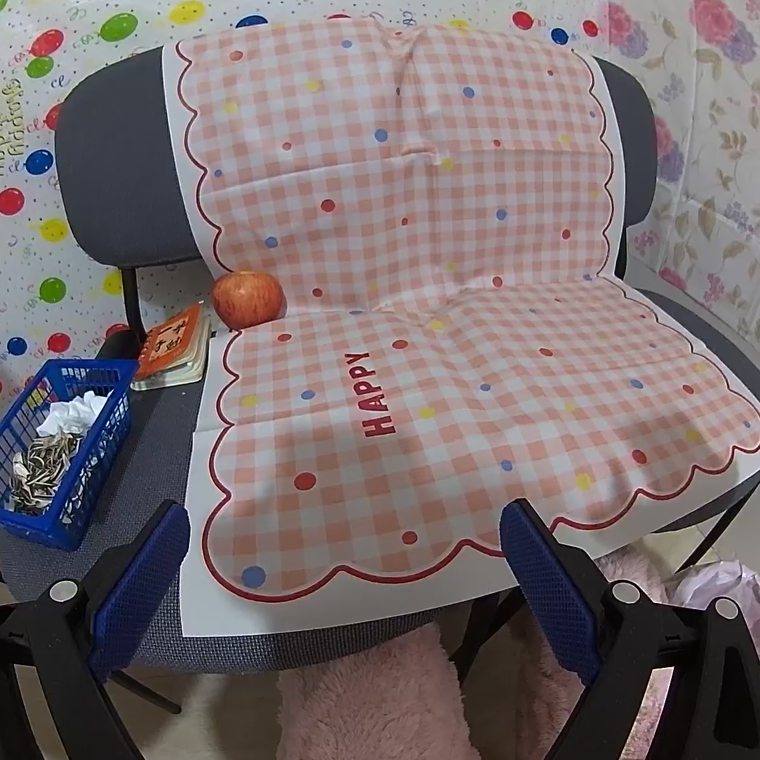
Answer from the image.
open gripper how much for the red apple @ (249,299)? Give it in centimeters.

Just about 8.1 centimeters.

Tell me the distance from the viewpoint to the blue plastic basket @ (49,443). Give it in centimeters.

Looks like 27.0 centimeters.

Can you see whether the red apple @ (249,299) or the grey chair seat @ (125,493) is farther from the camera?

The more distant is the red apple.

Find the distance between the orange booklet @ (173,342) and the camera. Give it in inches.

That's 15.8 inches.

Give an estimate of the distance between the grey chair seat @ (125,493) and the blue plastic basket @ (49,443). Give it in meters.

Approximately 0.079 meters.

